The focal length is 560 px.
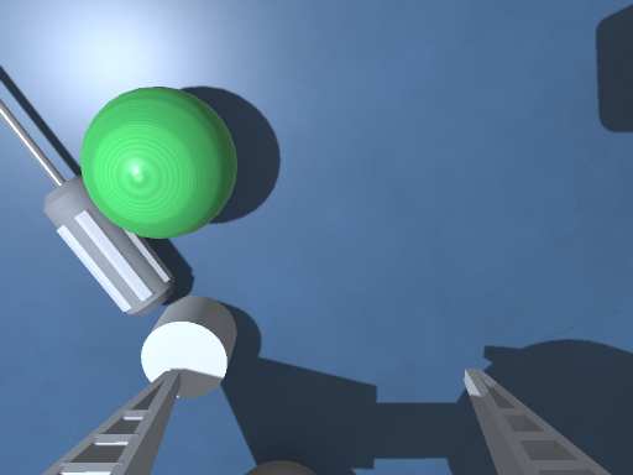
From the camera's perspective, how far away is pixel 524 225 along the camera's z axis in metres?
0.187

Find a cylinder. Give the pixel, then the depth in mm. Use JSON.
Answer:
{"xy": [191, 344], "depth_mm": 177}

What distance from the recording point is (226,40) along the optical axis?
0.171 m

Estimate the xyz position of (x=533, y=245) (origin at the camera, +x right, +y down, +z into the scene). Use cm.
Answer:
(7.3, 0.3, 18.9)

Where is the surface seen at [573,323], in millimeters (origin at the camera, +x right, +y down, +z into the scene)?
(90, 30, 198)

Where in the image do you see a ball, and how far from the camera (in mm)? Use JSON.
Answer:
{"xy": [158, 162], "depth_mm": 140}

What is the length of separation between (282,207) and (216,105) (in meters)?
0.038

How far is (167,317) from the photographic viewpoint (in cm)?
18.1

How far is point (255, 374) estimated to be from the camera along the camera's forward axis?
204 millimetres

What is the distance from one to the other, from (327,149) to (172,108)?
5.4cm

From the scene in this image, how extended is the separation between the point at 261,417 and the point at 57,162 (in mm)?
115

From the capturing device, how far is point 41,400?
0.682ft

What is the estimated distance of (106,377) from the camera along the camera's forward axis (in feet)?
0.672

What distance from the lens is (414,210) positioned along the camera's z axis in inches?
7.33

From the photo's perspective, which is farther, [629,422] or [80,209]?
[629,422]

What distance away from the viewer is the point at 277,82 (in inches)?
6.88

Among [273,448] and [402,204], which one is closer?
[402,204]

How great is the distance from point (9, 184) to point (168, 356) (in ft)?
0.254

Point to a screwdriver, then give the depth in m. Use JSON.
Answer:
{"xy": [100, 239], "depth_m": 0.169}
